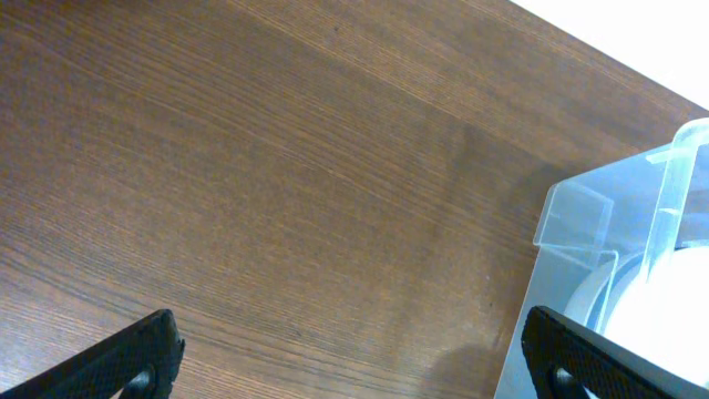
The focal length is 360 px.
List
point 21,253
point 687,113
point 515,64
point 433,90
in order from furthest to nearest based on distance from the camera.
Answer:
1. point 687,113
2. point 515,64
3. point 433,90
4. point 21,253

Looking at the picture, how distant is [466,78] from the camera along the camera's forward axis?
0.36 meters

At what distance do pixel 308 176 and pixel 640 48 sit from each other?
373mm

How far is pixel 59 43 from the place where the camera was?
286 millimetres

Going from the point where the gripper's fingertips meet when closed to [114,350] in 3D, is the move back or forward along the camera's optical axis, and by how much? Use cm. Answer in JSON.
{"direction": "back", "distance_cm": 2.5}

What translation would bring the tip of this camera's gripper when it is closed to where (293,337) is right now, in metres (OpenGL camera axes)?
(-0.051, -0.080, -0.201)

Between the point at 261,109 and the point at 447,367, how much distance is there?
0.924ft

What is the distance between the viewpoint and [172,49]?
0.996 ft

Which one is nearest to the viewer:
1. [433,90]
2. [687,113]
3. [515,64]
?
[433,90]

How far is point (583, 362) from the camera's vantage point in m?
0.07

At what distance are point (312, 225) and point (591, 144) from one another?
307mm

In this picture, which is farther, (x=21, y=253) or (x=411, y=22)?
(x=411, y=22)

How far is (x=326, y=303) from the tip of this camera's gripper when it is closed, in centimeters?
21.8

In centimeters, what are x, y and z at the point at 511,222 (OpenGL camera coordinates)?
(15.2, -2.1, -35.0)

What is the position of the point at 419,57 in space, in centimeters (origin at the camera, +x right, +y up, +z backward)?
(6.2, 14.0, -35.1)

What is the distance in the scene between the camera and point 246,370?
11.28 inches

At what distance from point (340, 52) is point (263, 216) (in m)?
0.17

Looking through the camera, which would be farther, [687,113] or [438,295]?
[687,113]

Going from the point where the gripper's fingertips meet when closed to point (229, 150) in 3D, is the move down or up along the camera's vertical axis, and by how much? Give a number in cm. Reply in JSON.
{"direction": "up", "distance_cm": 7.6}

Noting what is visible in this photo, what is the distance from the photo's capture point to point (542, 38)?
1.256 feet

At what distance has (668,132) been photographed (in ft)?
1.32

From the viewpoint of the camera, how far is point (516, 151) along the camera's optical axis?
1.184 feet

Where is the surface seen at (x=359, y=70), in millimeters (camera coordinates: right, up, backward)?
(3, 122, -337)

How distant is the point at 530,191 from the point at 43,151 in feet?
1.39

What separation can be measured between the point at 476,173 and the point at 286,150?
18.2 cm

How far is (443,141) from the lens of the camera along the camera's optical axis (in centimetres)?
34.6

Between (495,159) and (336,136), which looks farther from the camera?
(495,159)
